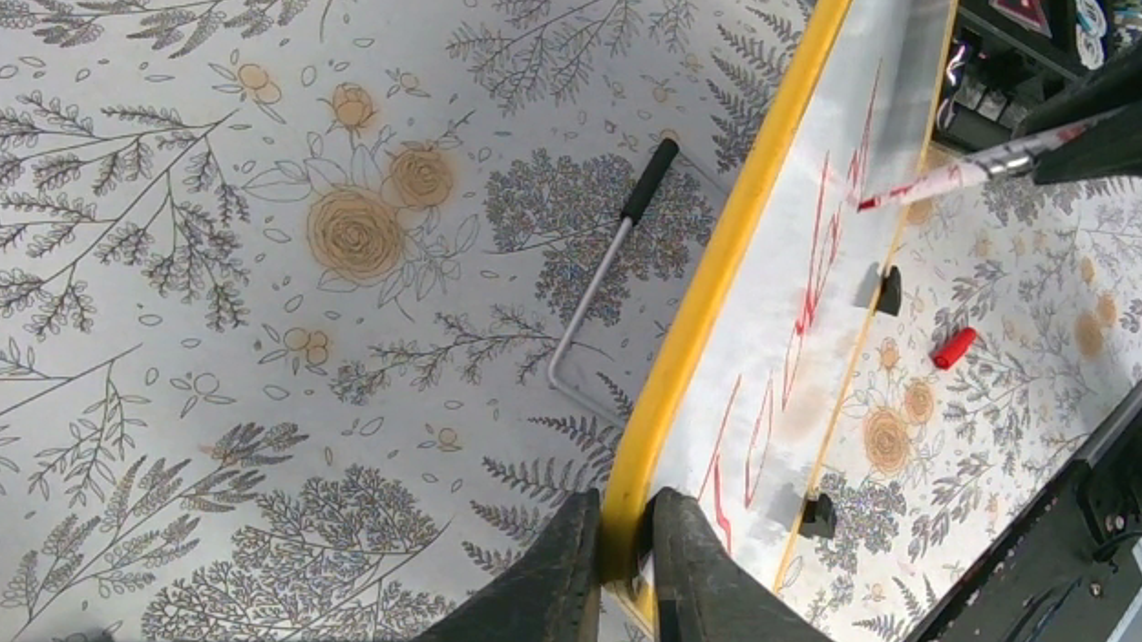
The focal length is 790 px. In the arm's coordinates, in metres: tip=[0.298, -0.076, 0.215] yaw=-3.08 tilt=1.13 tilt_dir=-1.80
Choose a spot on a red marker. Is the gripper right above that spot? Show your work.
Red marker: at (952, 352)
Spot straight below the gripper: (384, 534)
Error right in the image ≈ 0.357 m
Error up in the image ≈ 0.125 m
Image right, in the arm's axes = (cos(yaw), sin(yaw)) = (cos(-3.08), sin(-3.08)) = (-0.998, -0.062)
Image up, in the arm's axes = (-sin(yaw), cos(yaw)) = (0.062, -0.998)
Move = error right × image right + error up × image up = 0.357 × (-0.998, -0.062) + 0.125 × (0.062, -0.998) = (-0.349, -0.147) m
New position = tip + move = (0.298, -0.076) + (-0.349, -0.147) = (-0.051, -0.223) m
Distance to move = √((-0.349)² + (-0.147)²) = 0.379 m
Lined up (within 0.02 m)? 0.379 ≥ 0.02, so no
